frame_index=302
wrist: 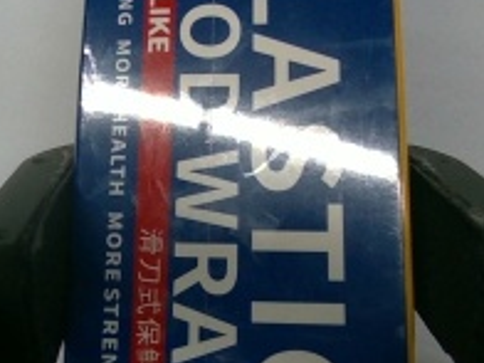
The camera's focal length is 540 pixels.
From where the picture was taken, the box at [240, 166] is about 8.5 centimeters away.
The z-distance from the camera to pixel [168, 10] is 8.9 centimeters.
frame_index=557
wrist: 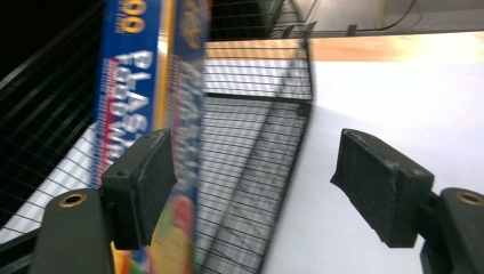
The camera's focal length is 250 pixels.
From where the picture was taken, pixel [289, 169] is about 24.9 centimeters away.
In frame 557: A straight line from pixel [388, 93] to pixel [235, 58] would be 22.4 centimeters long.
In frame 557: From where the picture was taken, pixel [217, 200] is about 25.8 centimeters away.
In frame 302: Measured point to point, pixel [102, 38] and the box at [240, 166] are 3.2 centimeters apart.
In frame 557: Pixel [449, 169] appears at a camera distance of 20.9 centimeters.
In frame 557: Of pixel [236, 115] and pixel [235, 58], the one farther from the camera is pixel [235, 58].
